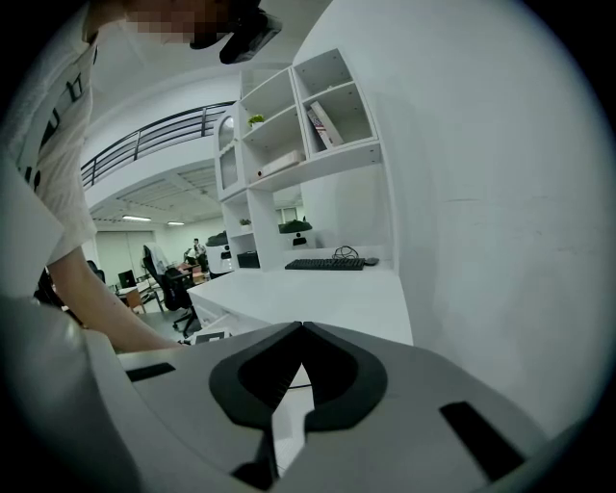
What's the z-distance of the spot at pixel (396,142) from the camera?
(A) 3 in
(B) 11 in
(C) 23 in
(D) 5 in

C

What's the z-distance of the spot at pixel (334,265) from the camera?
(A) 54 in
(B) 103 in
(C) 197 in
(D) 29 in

D

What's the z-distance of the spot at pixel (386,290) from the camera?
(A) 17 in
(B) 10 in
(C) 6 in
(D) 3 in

A

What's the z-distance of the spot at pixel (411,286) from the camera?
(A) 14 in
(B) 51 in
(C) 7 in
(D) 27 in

D

